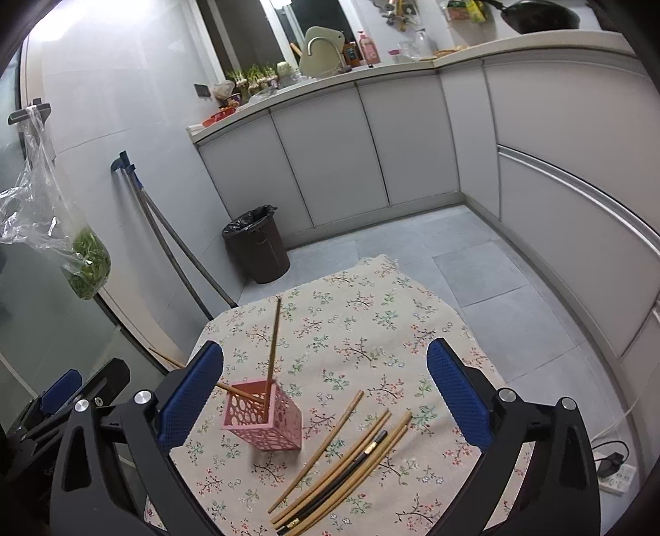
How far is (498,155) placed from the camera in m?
0.71

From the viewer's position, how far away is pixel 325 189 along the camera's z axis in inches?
47.34

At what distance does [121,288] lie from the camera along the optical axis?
1.417 ft

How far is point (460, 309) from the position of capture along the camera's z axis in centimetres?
73.6

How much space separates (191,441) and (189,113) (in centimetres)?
139.1

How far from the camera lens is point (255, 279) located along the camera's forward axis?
1.23 m

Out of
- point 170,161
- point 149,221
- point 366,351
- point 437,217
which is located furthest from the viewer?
point 437,217

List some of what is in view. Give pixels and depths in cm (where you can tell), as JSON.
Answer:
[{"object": "pink perforated holder", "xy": [264, 417]}, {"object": "floral tablecloth", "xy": [363, 326], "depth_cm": 45.9}, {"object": "black bin", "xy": [258, 243], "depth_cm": 109.5}]

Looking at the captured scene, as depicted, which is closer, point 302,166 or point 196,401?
point 196,401

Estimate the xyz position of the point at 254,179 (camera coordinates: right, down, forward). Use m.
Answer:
(-0.352, -0.460, 1.166)

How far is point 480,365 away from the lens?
0.31 m

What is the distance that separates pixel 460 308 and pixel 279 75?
1721 millimetres

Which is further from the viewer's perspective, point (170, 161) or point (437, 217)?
point (437, 217)

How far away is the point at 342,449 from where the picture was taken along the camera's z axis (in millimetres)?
293

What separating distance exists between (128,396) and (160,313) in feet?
1.09

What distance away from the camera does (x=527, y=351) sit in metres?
0.52

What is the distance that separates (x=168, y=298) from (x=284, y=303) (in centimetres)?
44.7

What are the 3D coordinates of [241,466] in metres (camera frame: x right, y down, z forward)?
(-0.132, 0.305, 0.299)
